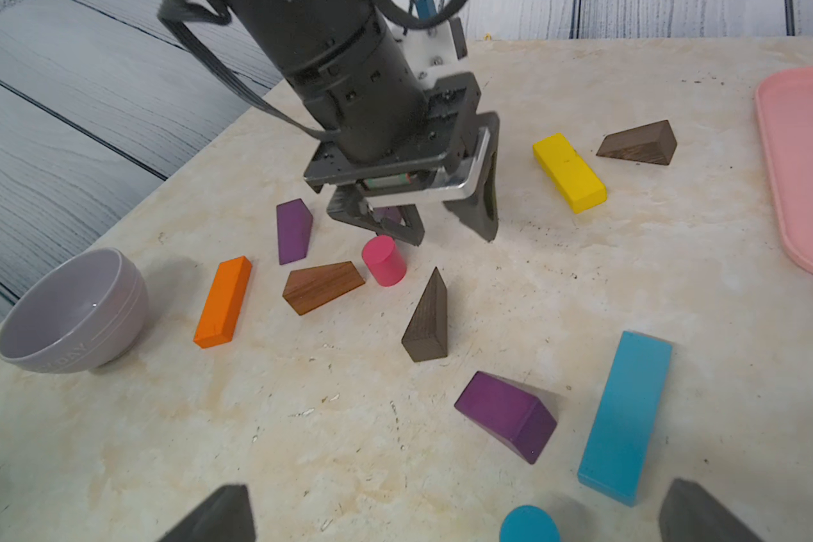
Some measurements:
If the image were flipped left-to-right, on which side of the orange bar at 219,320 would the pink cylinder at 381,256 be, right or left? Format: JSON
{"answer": "left"}

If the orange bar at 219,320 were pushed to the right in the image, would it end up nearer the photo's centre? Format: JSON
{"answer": "yes"}

